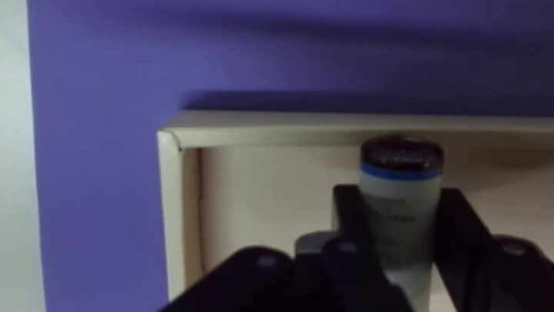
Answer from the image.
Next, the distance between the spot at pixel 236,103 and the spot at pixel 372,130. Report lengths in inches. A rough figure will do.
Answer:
~2in
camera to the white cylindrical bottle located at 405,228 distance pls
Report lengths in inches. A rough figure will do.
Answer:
~6in
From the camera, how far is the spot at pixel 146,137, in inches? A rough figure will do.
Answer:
~8in
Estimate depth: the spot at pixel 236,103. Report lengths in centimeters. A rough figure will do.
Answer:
~20cm
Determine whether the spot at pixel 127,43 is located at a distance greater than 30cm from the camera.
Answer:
No
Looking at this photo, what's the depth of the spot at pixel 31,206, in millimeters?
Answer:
~217mm
